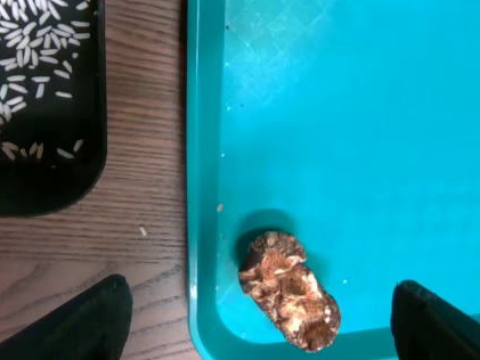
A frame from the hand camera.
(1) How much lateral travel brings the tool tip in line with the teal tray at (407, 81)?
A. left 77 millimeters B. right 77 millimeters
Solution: B. right 77 millimeters
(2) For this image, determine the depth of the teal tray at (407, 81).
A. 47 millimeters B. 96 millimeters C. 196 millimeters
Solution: C. 196 millimeters
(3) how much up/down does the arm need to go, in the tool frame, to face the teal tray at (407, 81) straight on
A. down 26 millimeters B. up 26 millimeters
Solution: B. up 26 millimeters
